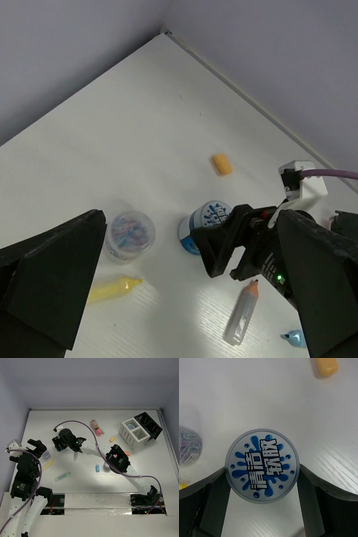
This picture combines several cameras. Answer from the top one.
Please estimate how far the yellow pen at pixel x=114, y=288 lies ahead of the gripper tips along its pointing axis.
Estimated 45 mm.
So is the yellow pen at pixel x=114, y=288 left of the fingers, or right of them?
Left, I think.
